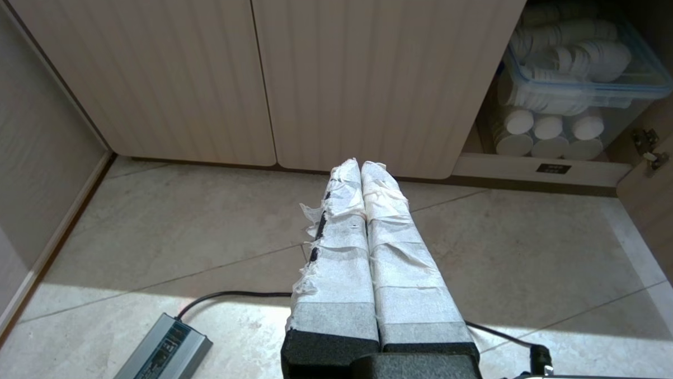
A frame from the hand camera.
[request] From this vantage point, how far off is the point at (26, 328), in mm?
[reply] 708 mm.
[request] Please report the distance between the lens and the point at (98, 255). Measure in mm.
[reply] 809 mm.
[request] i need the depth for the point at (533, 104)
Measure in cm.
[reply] 77.4 cm.
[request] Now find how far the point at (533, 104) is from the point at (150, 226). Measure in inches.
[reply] 35.6 in.
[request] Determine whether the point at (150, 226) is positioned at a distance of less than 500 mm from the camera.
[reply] No.
